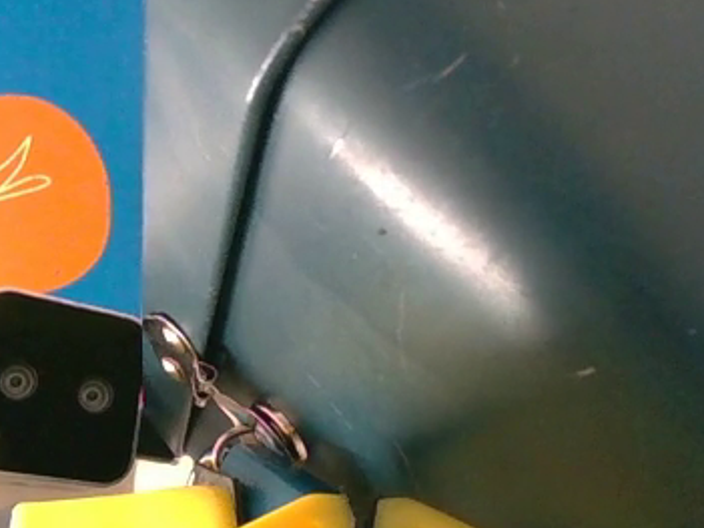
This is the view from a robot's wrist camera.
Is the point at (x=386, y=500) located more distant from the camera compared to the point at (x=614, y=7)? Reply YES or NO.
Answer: YES.
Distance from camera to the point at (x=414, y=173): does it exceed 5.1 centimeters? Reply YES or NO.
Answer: YES.
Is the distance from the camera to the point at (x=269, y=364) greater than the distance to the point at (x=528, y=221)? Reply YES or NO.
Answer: YES.
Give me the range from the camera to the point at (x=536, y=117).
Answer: About 6.4 centimeters.
